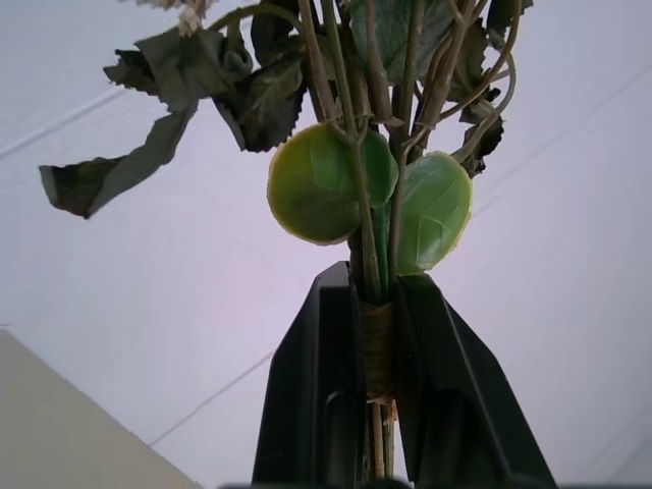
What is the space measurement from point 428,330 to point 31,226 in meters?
0.478

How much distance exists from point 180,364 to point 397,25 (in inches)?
21.94

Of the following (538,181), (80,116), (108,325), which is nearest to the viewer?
(80,116)

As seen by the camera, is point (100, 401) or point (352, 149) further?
point (100, 401)

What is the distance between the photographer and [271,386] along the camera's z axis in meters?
0.066

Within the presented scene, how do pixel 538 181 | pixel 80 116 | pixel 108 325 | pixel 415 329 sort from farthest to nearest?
1. pixel 538 181
2. pixel 108 325
3. pixel 80 116
4. pixel 415 329

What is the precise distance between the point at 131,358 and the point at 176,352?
0.182ft

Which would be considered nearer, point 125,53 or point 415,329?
point 415,329

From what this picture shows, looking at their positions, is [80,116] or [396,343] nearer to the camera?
[396,343]

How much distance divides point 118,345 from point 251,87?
499 mm

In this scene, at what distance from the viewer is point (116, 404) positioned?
1.728 feet

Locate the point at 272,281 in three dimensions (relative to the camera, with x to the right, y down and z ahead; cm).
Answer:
(-7.6, 4.8, 55.6)

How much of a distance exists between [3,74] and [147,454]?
501 mm

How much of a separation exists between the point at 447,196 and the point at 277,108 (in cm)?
4.6

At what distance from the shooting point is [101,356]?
1.621ft

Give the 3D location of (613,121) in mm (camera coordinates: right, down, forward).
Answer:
(444, -195, 619)

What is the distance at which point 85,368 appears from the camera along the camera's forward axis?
491 millimetres

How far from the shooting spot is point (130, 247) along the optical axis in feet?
1.533

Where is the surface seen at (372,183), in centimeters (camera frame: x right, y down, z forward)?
(0.9, -1.3, 8.4)

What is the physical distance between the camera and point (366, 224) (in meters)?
0.085

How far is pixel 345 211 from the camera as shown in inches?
3.38

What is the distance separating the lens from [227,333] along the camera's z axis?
56.7cm

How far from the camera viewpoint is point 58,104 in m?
0.394
